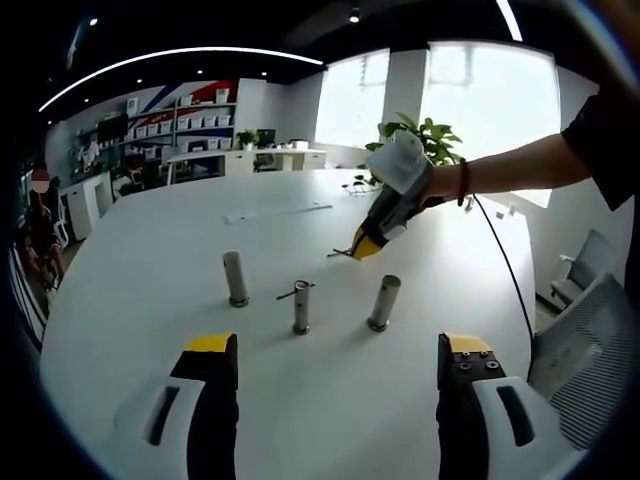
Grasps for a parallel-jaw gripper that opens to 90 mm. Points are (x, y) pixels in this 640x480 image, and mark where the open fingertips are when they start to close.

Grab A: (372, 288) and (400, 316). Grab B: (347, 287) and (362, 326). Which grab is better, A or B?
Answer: A

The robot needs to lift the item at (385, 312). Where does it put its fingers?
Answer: [[355, 296], [412, 306]]

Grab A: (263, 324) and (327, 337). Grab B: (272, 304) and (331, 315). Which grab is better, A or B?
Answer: B

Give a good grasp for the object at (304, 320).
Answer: [[283, 307], [319, 309]]

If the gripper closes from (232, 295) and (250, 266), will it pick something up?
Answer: Yes

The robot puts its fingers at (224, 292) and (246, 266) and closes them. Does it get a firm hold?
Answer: Yes

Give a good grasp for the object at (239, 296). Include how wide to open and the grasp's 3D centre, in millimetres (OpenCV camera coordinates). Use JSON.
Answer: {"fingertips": [[217, 282], [252, 276]], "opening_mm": 41, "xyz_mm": [-110, 40, 218]}

